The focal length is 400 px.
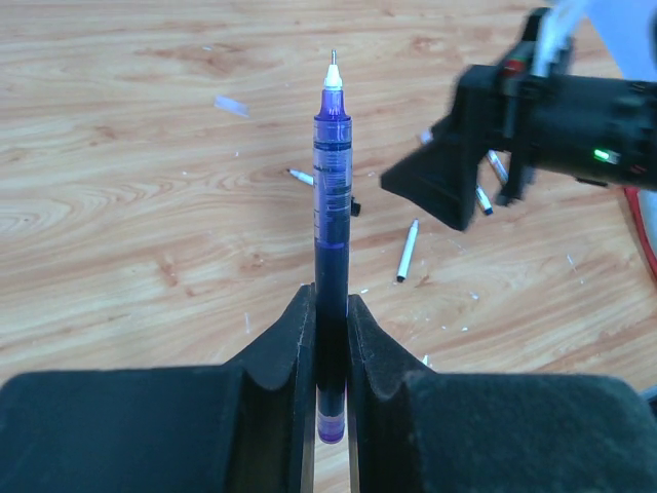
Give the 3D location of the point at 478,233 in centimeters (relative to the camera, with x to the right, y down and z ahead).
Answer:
(18.4, -2.1, 51.0)

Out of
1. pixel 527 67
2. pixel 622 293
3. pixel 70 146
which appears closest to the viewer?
pixel 527 67

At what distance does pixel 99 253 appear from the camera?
0.404m

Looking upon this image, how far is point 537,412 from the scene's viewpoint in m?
0.032

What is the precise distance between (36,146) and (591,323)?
0.682 metres

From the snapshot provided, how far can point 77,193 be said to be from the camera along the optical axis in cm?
41.9

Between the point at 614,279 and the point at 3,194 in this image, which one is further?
the point at 614,279

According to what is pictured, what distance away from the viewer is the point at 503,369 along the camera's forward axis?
45.6 centimetres

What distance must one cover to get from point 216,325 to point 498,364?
0.316 metres

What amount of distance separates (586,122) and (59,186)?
0.473m

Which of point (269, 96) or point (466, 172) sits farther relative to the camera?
point (269, 96)

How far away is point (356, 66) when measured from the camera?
56.1 cm

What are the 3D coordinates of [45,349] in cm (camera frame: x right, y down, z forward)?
(-26.7, 9.2, 36.5)

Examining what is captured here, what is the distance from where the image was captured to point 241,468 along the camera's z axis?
0.047 m

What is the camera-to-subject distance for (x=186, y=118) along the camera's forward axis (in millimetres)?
476

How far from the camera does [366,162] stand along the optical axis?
51.0 centimetres

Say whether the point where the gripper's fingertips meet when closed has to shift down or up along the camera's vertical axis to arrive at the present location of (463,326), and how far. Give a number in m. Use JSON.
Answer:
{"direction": "down", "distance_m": 0.069}

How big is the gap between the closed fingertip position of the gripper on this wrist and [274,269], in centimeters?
29.6

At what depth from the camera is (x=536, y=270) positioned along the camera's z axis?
20.11 inches

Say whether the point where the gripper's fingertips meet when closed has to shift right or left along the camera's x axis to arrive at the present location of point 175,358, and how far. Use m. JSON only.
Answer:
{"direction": "left", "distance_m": 0.154}

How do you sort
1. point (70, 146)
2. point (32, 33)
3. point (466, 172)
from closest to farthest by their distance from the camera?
point (466, 172) < point (70, 146) < point (32, 33)

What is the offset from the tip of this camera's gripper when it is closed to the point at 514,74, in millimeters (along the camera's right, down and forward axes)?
(94, -110, 57)

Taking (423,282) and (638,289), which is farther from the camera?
(638,289)

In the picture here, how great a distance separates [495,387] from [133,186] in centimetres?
47.1

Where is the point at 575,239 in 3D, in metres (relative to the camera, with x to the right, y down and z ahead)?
(0.328, -0.014, 0.541)

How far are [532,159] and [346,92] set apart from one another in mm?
356

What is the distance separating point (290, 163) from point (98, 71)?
253mm
